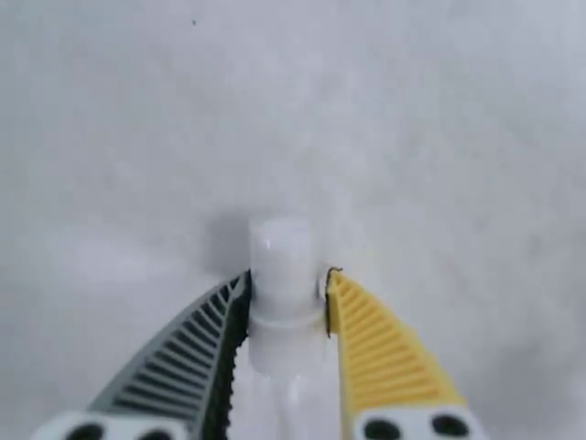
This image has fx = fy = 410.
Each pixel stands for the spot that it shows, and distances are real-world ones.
The direct distance between the spot at (296, 25) and the spot at (434, 379) works out to 9.3 cm.
The spot at (191, 24) appears at a camera distance of 11.1 cm.
The distance from the camera to the spot at (296, 25) is 11.1 cm.
